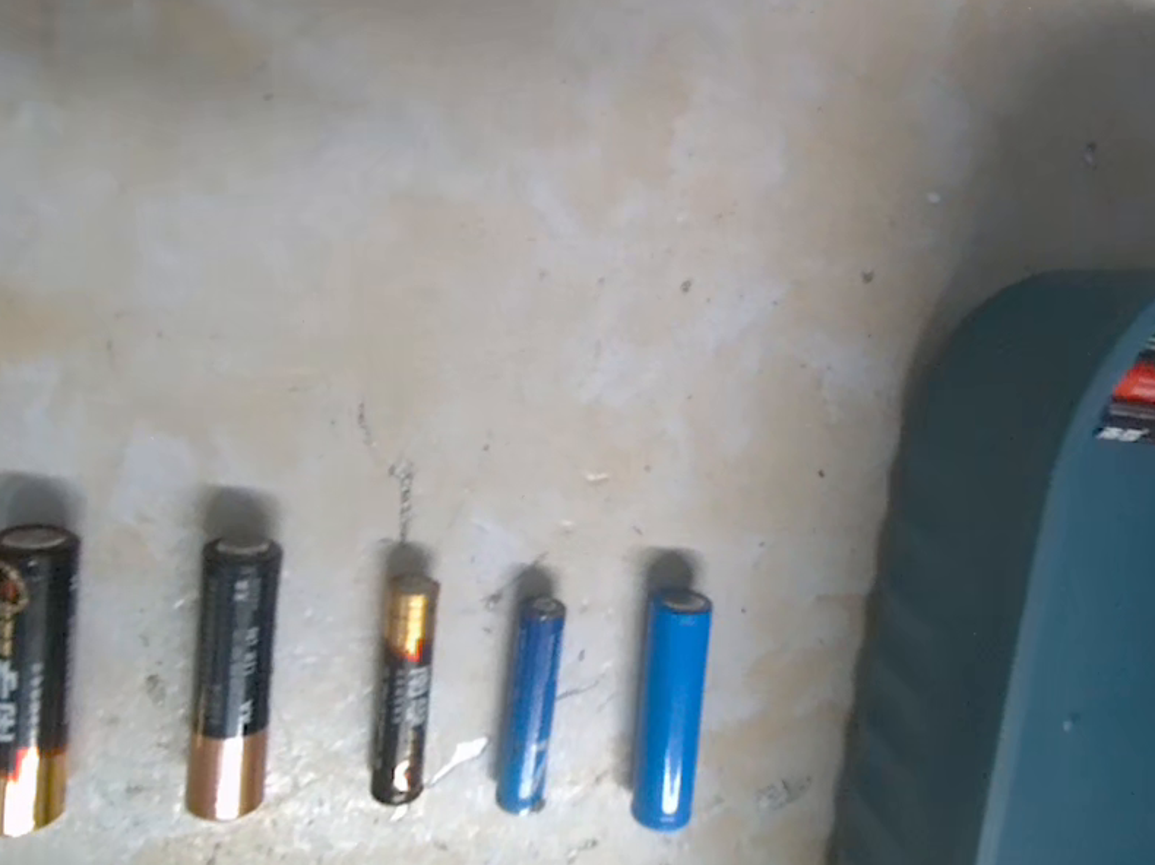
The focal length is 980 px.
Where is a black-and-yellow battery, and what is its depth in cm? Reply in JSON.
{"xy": [414, 598], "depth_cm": 19.2}
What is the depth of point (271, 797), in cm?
19.7
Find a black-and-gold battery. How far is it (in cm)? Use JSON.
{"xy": [34, 555], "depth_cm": 16.4}
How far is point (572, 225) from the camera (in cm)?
19.9
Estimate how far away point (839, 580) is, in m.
0.237
